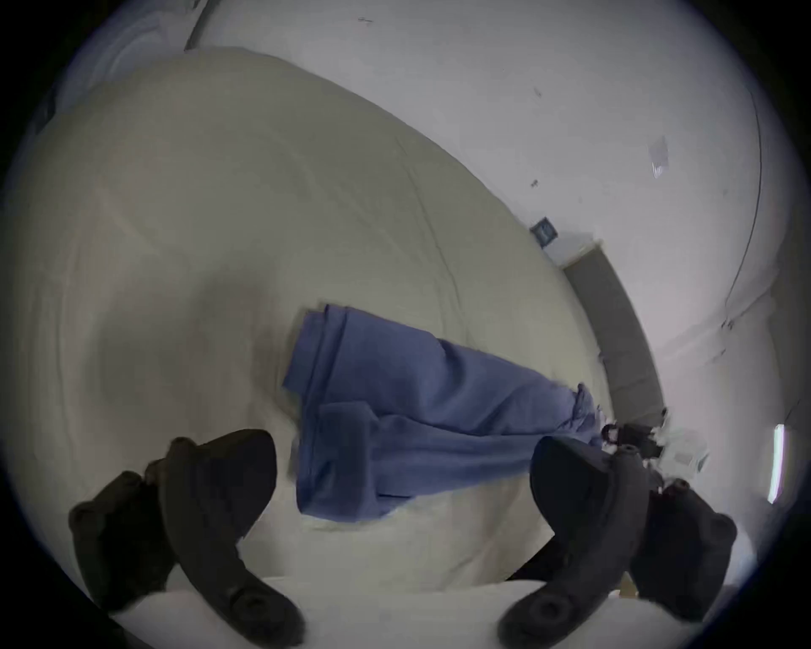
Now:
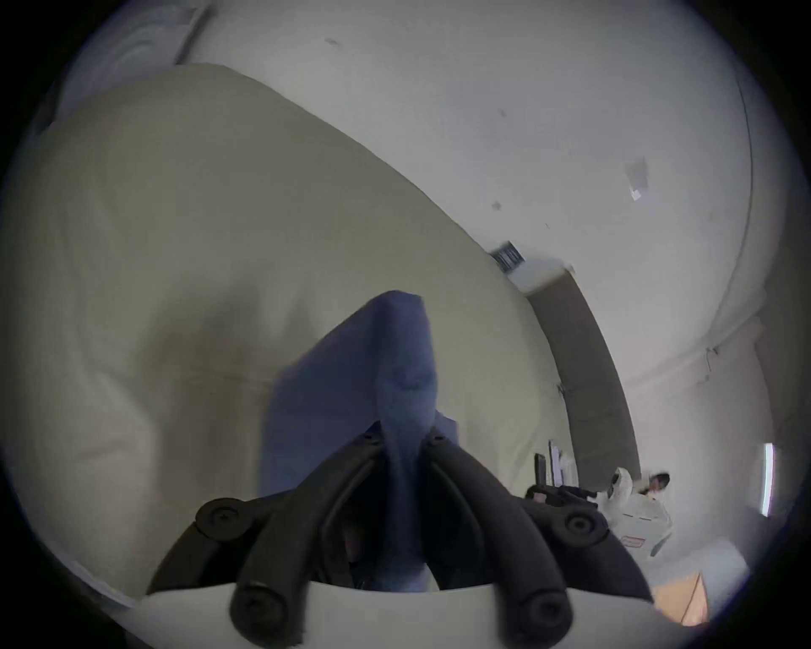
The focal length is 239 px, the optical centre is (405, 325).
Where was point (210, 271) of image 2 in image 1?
[385, 254]
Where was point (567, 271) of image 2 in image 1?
[597, 245]
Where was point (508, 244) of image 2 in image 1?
[545, 219]
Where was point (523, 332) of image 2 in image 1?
[569, 305]
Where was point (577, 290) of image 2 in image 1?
[607, 263]
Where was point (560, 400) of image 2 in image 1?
[600, 367]
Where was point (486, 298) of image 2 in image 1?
[543, 274]
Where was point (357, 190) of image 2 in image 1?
[440, 172]
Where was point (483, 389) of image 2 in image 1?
[562, 357]
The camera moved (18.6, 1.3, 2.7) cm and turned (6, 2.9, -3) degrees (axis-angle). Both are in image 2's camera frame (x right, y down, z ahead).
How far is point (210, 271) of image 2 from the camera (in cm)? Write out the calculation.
In image 1: (385, 254)
Lens distortion: too large to triangulate
Estimated depth ≈ 20.1 cm
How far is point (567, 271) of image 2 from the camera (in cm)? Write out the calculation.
In image 1: (597, 245)
Lens distortion: too large to triangulate
Estimated depth ≈ 114.8 cm
